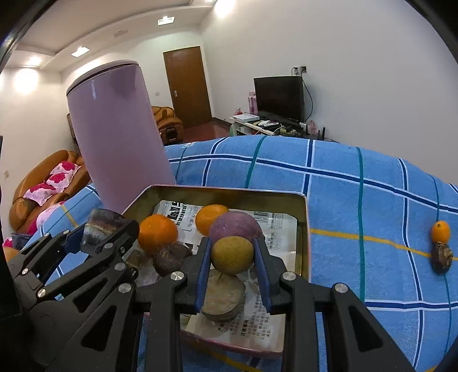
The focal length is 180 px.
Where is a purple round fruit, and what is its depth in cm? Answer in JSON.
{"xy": [235, 226], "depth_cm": 14.1}
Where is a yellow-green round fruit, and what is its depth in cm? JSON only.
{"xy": [232, 255], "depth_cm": 10.6}
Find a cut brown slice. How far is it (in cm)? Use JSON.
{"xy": [223, 295], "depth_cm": 10.9}
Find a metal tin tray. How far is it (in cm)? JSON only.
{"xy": [223, 192], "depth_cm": 20.1}
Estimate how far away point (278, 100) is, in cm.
156.7
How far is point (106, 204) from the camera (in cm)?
22.4
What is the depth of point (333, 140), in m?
1.29
